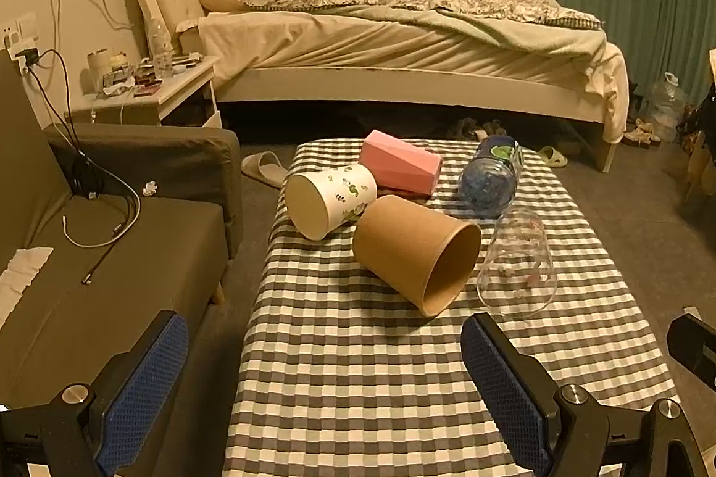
> If you stretched a string from the checked table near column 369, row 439 straight to the white printed cup near column 329, row 198, how long would it be?
8.8 inches
> Tell me the distance between the blue bottle near column 489, row 176 and the brown paper cup near column 415, row 250.
7.3 inches
> For my depth test, please say which of the grey sofa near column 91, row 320 and the blue bottle is the farther object.
the grey sofa
> Determine whether the checked table or the pink box is closer to the camera.
the checked table
> Verify: width of the white printed cup near column 329, row 198 > 5 inches? Reply YES or NO.
NO
> Depth comparison between the white printed cup near column 329, row 198 and the brown paper cup near column 415, row 250: which is farther?
the white printed cup
